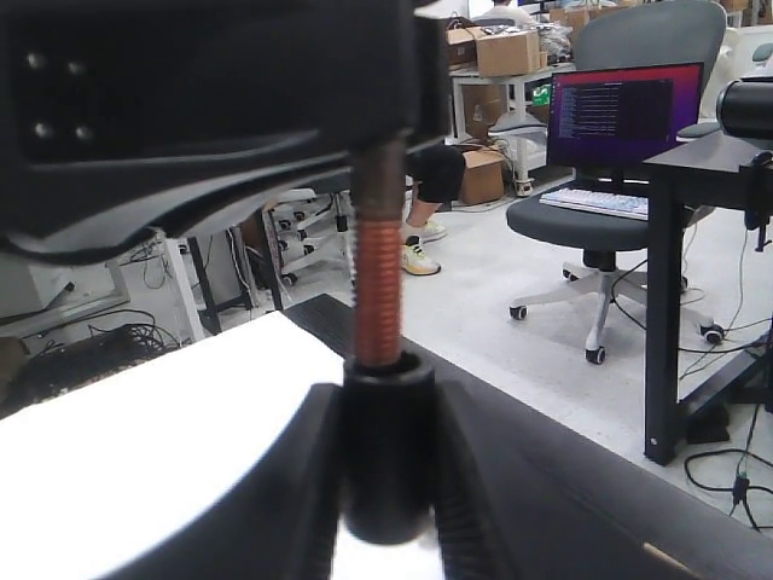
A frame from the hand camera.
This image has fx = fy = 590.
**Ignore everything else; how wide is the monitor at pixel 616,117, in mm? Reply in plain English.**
Measured across, the monitor at pixel 616,117 comes to 305 mm.

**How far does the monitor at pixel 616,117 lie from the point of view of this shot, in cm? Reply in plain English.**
The depth of the monitor at pixel 616,117 is 189.0 cm.

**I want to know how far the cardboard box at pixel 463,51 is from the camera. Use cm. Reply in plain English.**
The z-distance from the camera to the cardboard box at pixel 463,51 is 353.2 cm.

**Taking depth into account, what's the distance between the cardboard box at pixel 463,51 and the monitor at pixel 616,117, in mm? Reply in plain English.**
The straight-line distance between the cardboard box at pixel 463,51 and the monitor at pixel 616,117 is 1846 mm.

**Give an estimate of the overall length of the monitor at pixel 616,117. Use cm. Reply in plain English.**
Physically, the monitor at pixel 616,117 is about 47.4 cm in length.

